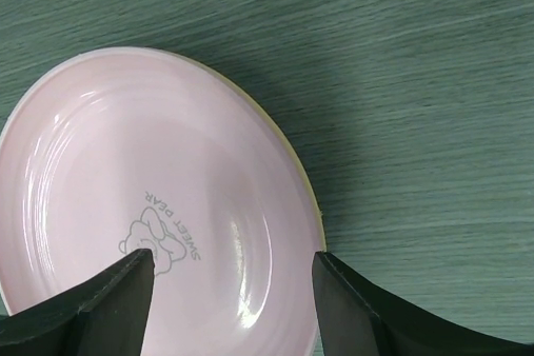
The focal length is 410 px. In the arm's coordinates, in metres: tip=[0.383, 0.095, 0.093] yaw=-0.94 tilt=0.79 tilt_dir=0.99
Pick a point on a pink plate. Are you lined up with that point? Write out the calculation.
Pink plate: at (133, 149)
Where the gripper would land if it went straight down: (266, 233)
Offset right in the image ≈ -0.073 m
Offset up in the image ≈ 0.039 m
Image right, in the arm's axes = (cos(yaw), sin(yaw)) = (cos(-0.94), sin(-0.94)) = (0.590, -0.808)
Image up, in the arm's axes = (-sin(yaw), cos(yaw)) = (0.808, 0.590)
Move = offset right × image right + offset up × image up = -0.073 × (0.590, -0.808) + 0.039 × (0.808, 0.590) = (-0.012, 0.082) m
Target = tip + move = (0.383, 0.095) + (-0.012, 0.082) = (0.371, 0.177) m
Length of the move = √((-0.012)² + 0.082²) = 0.083 m
Lined up (within 0.02 m)? 0.083 ≥ 0.02, so no
